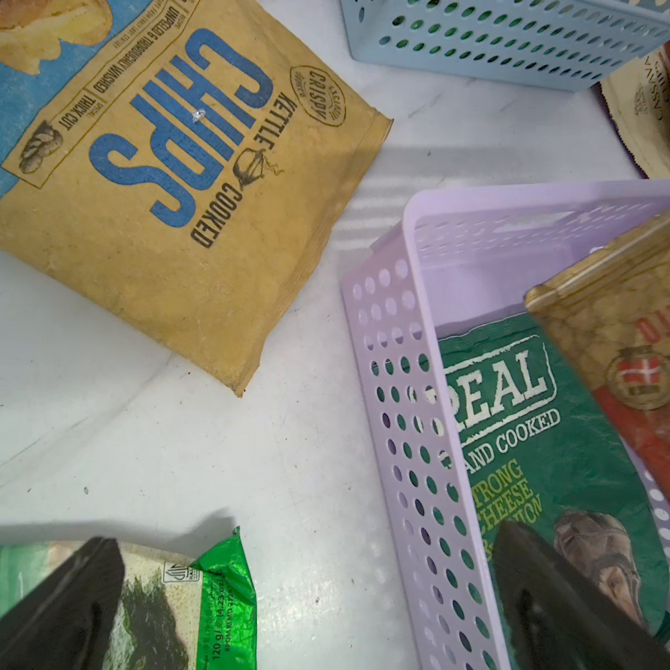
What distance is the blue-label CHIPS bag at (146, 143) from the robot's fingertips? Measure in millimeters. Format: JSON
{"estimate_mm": 186}
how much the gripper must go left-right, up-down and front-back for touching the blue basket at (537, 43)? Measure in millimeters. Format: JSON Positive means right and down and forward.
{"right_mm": 188, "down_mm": -145, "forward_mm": 281}
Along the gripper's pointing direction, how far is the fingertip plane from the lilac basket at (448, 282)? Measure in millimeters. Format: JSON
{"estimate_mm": 197}
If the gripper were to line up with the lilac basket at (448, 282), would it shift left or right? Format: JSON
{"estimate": "right"}
